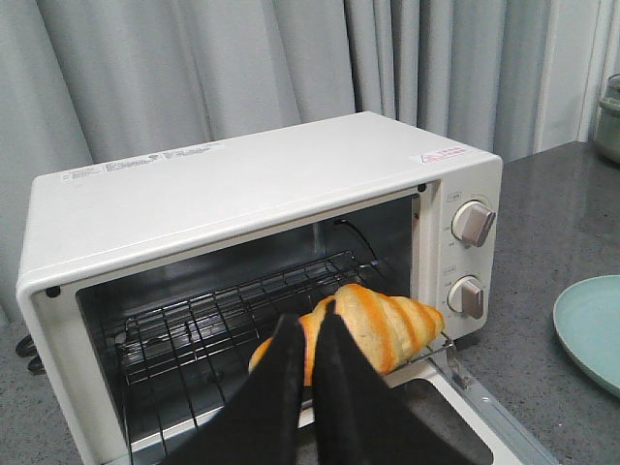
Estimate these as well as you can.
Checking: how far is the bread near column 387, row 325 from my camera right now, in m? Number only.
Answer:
0.340
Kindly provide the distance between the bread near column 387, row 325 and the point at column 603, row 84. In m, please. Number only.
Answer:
0.826
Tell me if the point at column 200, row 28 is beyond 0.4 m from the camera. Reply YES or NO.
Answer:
YES
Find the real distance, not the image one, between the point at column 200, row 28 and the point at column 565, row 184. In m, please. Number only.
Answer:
0.611
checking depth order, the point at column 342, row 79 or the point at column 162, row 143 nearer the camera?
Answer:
point at column 162, row 143
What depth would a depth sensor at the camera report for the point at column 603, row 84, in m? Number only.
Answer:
0.913
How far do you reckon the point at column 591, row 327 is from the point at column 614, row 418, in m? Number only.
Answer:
0.109
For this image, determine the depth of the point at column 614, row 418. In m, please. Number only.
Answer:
0.389
